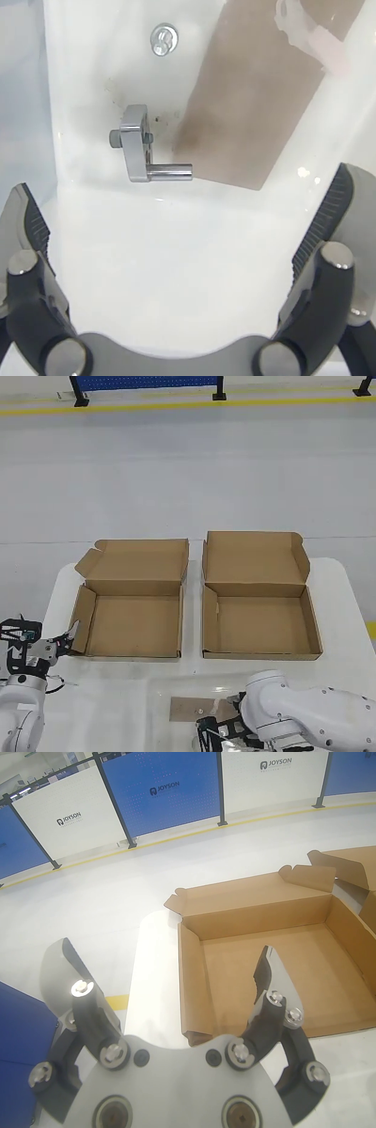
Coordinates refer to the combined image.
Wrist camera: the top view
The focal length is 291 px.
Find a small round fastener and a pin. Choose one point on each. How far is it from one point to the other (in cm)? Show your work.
Small round fastener: pixel (165, 38), depth ≈ 13.5 cm
Pin: pixel (142, 154), depth ≈ 14.9 cm
Offset in the image plane ≈ 5.5 cm
Depth offset = 14.9 - 13.5 = 1.4 cm
Distance = √(offset in the image plane² + depth offset²) = √(5.5² + 1.4²) = 5.7 cm
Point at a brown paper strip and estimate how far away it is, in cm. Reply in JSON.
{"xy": [256, 79], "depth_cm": 14.7}
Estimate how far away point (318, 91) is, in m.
0.151
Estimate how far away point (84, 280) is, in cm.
26.5
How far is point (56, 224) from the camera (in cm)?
21.5
